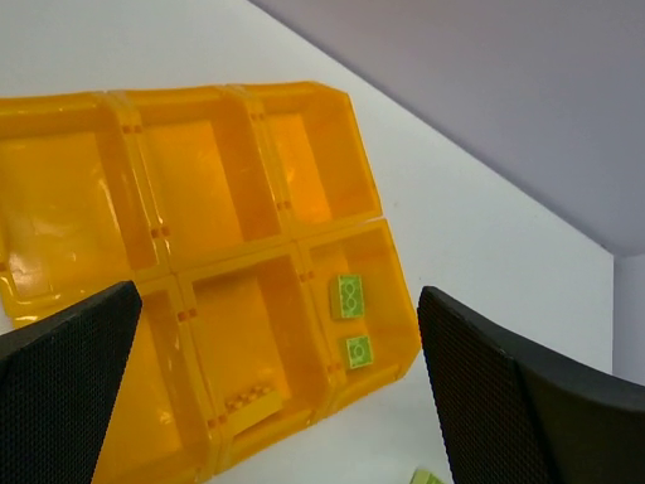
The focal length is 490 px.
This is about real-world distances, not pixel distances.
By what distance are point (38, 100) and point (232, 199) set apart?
0.659ft

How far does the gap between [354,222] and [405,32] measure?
24.5 centimetres

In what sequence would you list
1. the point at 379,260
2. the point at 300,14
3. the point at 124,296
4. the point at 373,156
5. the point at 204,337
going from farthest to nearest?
the point at 373,156 > the point at 300,14 > the point at 379,260 > the point at 204,337 > the point at 124,296

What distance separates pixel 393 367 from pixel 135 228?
0.309 meters

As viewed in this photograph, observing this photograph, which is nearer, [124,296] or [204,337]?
[124,296]

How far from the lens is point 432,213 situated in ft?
2.255

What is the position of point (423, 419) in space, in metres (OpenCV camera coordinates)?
(0.123, 0.216, 0.613)

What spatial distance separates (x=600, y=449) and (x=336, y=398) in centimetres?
43.6

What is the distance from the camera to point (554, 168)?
757 millimetres

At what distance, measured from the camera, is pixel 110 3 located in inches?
18.93

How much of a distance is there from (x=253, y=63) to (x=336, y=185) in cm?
17.2

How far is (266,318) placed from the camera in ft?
1.695

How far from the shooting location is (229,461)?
42.2 centimetres

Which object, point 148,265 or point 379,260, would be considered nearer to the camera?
point 148,265

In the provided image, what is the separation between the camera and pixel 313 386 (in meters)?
0.477

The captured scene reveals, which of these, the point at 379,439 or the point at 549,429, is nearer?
the point at 549,429

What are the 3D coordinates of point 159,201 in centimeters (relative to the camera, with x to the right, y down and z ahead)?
(-13.5, -3.4, 39.9)

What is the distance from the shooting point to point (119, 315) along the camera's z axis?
0.433 feet

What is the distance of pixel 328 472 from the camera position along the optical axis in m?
0.527

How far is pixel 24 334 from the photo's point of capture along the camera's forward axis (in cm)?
9.8

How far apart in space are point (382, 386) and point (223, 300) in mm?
198

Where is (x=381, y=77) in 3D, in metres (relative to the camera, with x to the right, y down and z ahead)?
(0.077, -0.219, 0.656)

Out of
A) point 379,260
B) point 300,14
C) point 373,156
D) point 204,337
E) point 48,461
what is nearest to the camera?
point 48,461
